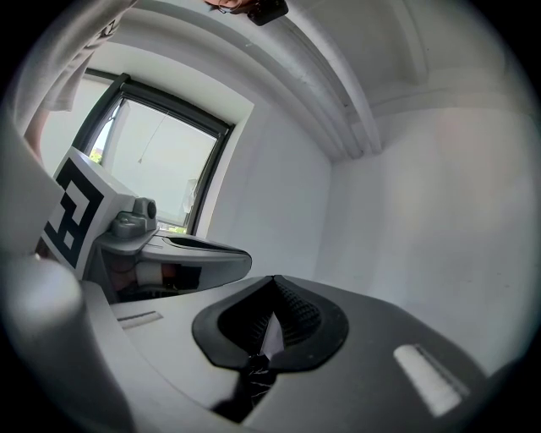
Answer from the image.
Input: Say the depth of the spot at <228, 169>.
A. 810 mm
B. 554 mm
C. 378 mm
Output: B. 554 mm
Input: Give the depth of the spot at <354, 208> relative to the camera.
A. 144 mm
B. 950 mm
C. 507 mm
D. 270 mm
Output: B. 950 mm
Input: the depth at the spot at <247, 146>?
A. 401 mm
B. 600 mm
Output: B. 600 mm
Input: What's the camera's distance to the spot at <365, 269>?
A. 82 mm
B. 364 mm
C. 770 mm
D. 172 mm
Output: C. 770 mm
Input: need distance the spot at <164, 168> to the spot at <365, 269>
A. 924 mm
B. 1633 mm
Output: B. 1633 mm
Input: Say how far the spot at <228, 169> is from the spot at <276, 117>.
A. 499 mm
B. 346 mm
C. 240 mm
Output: A. 499 mm
